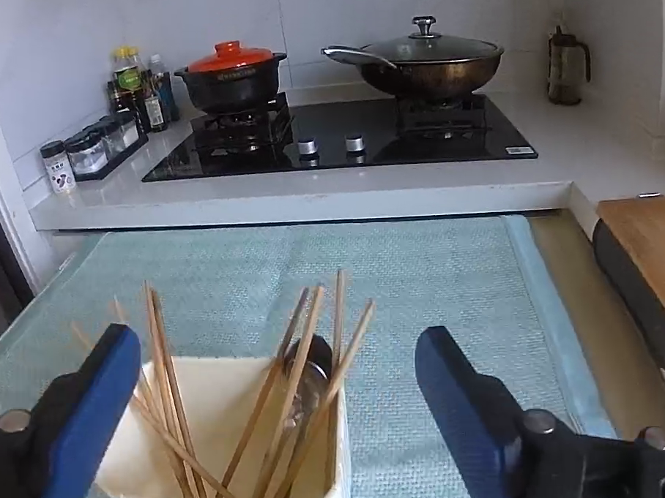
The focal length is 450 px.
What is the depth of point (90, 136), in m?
0.931
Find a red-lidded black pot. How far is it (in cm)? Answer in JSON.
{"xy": [236, 78], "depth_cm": 89.2}
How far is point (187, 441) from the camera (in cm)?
30.9
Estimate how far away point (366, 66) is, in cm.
82.9
